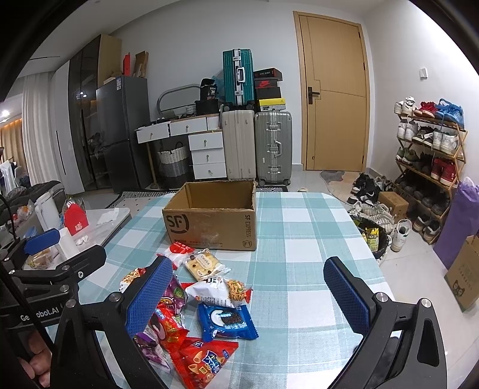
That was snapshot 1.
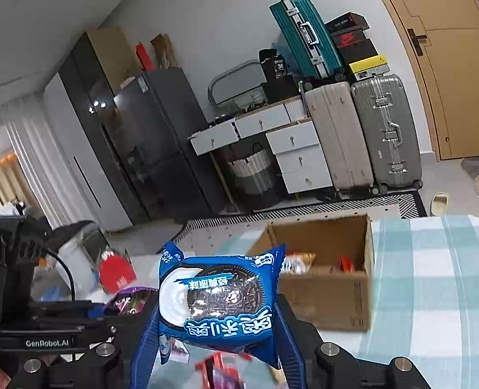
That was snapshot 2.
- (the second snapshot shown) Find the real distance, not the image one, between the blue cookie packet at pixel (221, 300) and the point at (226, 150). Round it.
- 2.2 m
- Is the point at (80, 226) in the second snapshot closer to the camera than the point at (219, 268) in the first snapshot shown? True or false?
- False
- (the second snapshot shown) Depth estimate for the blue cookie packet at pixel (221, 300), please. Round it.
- 0.1 m
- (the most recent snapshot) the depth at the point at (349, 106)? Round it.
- 1.6 m
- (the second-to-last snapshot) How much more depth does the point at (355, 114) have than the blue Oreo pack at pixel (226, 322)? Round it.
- 1.8 m
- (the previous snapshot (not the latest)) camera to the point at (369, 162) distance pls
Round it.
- 2.4 m
